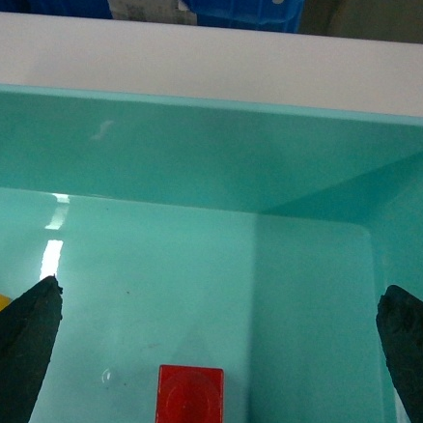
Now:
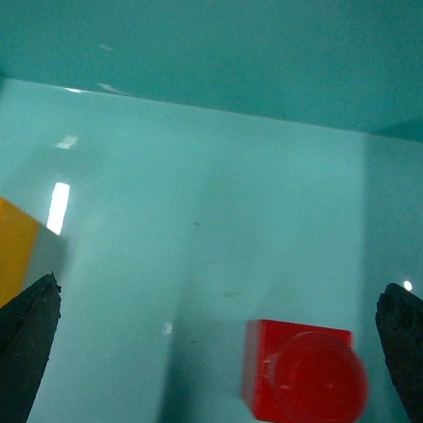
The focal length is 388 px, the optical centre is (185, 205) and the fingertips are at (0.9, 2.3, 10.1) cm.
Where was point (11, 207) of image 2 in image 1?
out of view
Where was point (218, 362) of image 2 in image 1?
[144, 400]
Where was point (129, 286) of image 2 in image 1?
[78, 344]
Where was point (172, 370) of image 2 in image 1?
[110, 409]
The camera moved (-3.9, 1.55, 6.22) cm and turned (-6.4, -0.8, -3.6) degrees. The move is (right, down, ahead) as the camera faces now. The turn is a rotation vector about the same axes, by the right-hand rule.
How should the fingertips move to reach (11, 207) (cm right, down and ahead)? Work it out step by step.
Match in image 1: out of view, so can't triangulate
Depth by eye ≈ 15.5 cm
Right of the camera = (x - centre x) · depth / focal length = (11 - 185) · 15.5 / 388 = -7.0 cm
Down from the camera = (y - centre y) · depth / focal length = (207 - 205) · 15.5 / 388 = 0.1 cm
Offset = (right, down, depth) - fingertips = (-7.0, 0.1, 15.5) - (0.9, 2.3, 10.1) = (-7.9, -2.2, 5.4) cm
Would closing now pinch that exact spot? no
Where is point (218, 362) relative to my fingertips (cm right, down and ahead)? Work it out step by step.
Match in image 1: (144, 400)
Lens distortion: small
Corrected for the turn = (144, 400) rotated by (6.4, 0.8, 3.6) degrees = (141, 346)
Disparity in x = 141 - 218 = -77 px
Pixels from centre = 141 - 185 = -44 px
Depth = (focal length · move right - pixels from centre · move ahead) / disparity = (388 · (-3.9) - (-44) · 6.22) / (-77) = (-1513.2 - (-273.68)) / (-77) = -1239.52 / (-77) = 16.1 cm
Right of the camera = (x - centre x) · depth / focal length = (218 - 185) · 16.1 / 388 = 1.4 cm
Down from the camera = (y - centre y) · depth / focal length = (362 - 205) · 16.1 / 388 = 6.5 cm
Offset = (right, down, depth) - fingertips = (1.4, 6.5, 16.1) - (0.9, 2.3, 10.1) = (0.5, 4.2, 6.0) cm
Would closing now pinch that exact spot? no
